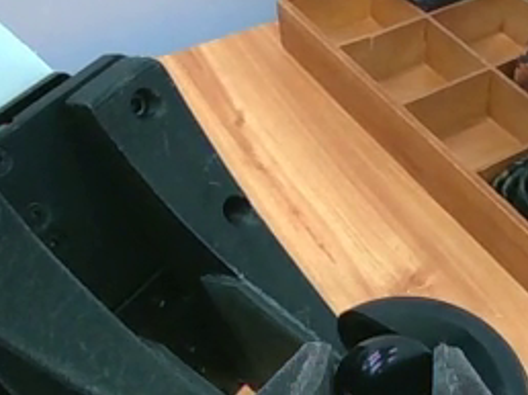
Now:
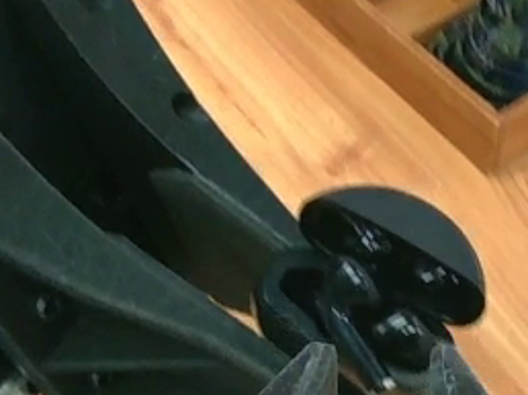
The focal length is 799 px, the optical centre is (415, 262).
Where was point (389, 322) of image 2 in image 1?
out of view
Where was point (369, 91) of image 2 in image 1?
[434, 220]
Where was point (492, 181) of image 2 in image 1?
out of view
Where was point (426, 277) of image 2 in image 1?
moved
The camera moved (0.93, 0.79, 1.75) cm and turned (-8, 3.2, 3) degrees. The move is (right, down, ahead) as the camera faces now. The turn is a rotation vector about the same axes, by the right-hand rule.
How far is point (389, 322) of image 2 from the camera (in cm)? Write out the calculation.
In image 1: out of view, so can't triangulate
Depth by eye ≈ 17.3 cm
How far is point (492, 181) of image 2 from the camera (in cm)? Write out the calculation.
In image 1: out of view, so can't triangulate
Depth by eye ≈ 49.4 cm
